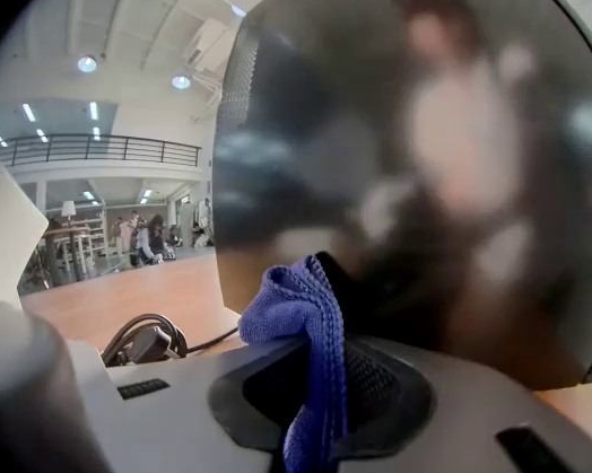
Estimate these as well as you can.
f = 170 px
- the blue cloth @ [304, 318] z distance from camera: 93 mm
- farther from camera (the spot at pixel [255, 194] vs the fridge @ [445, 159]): the spot at pixel [255, 194]
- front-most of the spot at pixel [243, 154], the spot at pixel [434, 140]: the spot at pixel [434, 140]
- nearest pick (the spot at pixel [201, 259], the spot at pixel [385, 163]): the spot at pixel [385, 163]
